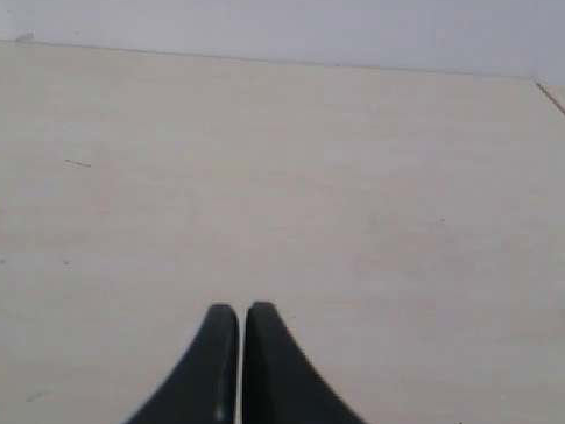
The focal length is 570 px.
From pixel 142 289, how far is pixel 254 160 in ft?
0.584

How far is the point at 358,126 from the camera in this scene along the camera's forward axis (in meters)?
0.567

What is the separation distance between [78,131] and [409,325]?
1.075 feet

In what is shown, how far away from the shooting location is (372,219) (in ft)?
1.454

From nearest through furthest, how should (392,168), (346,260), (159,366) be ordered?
1. (159,366)
2. (346,260)
3. (392,168)

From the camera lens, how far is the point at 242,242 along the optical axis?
40.4cm

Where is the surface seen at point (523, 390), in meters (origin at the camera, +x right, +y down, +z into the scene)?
(0.132, 0.098, 0.330)

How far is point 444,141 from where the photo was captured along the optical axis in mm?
559

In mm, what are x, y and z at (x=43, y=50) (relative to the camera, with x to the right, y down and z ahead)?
(-272, -184, 638)

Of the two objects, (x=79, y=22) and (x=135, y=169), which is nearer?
(x=135, y=169)

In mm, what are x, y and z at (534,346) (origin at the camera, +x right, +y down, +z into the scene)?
(149, 80, 358)

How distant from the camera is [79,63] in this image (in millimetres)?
619

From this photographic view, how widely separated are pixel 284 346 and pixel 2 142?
45.1 centimetres

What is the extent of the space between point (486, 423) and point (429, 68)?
0.475 m

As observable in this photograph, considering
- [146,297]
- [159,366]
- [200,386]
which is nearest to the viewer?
[200,386]

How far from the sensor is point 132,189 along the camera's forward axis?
440mm

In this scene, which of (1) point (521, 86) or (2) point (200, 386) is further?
(1) point (521, 86)

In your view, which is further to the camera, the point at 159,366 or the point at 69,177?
the point at 69,177

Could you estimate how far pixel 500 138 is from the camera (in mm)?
578

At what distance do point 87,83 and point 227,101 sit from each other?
14.7 cm

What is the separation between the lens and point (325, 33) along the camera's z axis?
25.84 inches

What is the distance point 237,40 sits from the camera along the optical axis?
2.158 feet

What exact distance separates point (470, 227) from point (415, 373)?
15.7 centimetres
